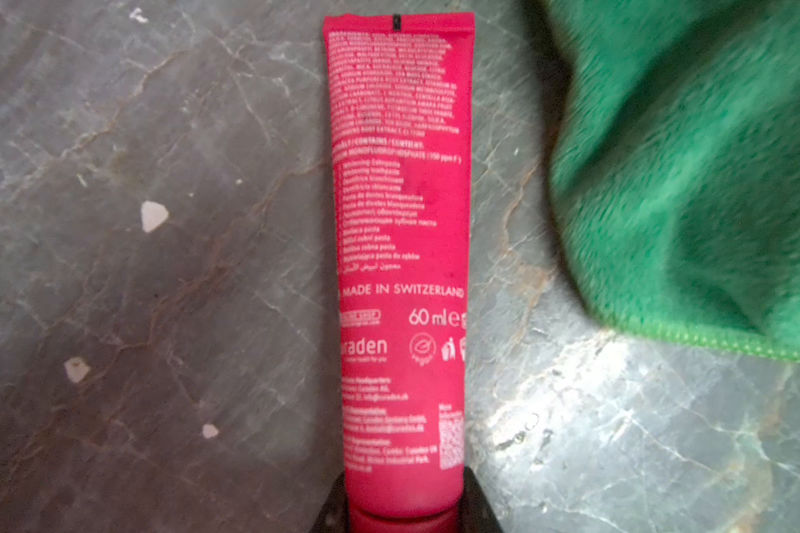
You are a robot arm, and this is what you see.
[request] how far from the pink-red toothpaste tube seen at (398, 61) are the gripper tips right now
[reply] 11.1 centimetres
[request] Find: distance between gripper tips and the green cloth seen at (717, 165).
[reply] 11.5 centimetres
